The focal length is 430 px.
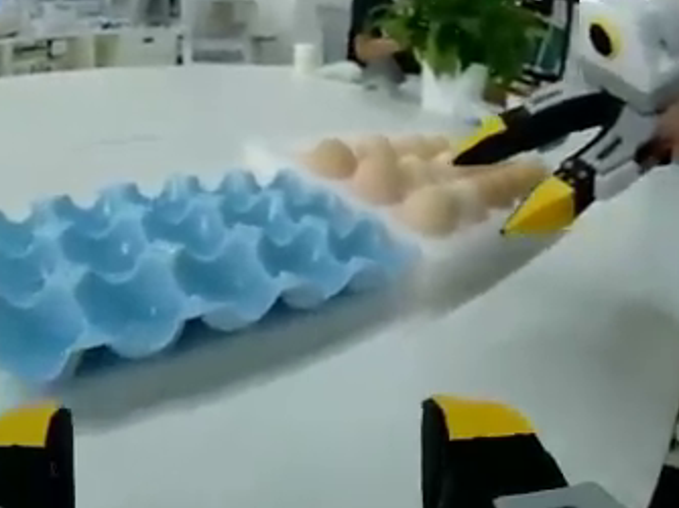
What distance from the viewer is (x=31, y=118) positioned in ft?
1.50

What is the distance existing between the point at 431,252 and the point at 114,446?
0.664 feet

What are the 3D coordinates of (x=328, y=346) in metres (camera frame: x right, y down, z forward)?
(-0.005, 0.047, 0.216)

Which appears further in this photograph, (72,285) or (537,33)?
(537,33)

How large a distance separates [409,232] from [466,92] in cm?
67.2

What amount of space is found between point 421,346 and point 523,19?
0.78 m

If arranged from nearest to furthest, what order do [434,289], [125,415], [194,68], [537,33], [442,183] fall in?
[125,415], [434,289], [442,183], [537,33], [194,68]

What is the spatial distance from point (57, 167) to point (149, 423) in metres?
0.31

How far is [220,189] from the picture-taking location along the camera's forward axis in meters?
0.30

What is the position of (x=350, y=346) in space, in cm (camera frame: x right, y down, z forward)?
(0.7, 4.7, 21.9)

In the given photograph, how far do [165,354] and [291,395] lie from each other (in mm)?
62

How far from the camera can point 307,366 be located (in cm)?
20.2

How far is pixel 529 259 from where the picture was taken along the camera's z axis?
342mm

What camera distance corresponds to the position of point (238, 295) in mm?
203

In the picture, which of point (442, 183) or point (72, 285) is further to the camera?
point (442, 183)

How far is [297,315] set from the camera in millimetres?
232

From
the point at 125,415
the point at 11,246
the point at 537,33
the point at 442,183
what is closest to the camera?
the point at 125,415

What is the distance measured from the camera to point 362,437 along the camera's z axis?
171 mm

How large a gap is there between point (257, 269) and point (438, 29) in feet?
2.26

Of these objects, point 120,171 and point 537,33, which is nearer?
point 120,171

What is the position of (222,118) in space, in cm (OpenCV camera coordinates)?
(-16.0, -18.9, 56.2)

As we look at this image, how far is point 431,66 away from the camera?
2.571 feet

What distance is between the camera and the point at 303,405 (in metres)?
0.18
